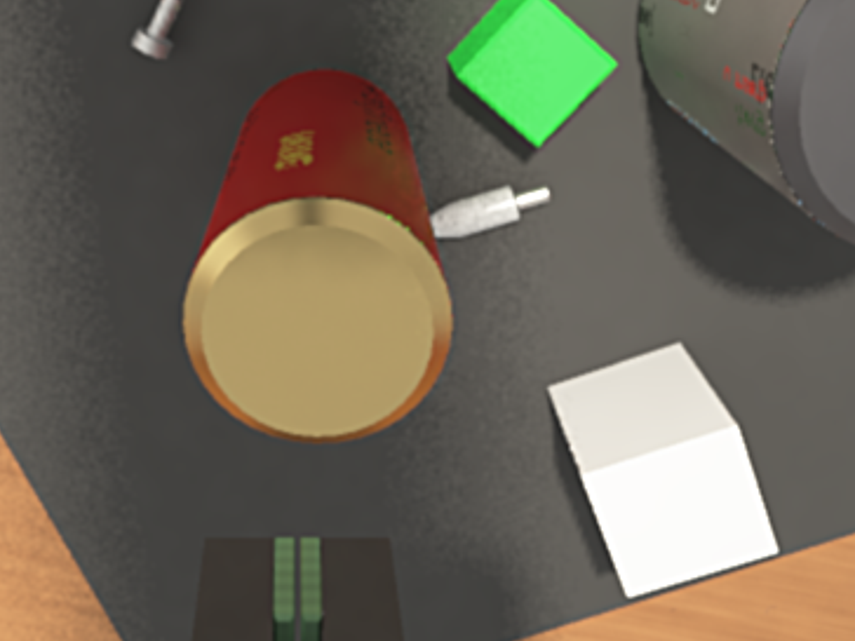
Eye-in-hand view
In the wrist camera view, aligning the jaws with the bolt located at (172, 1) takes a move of 0.04 m left and 0.04 m up.
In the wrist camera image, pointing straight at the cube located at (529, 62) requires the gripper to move up.
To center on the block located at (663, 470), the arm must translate right.
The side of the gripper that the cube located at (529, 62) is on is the right.
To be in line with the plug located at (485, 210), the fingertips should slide 0.06 m right.
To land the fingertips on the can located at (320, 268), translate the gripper 0.00 m right, 0.01 m up and 0.08 m forward.
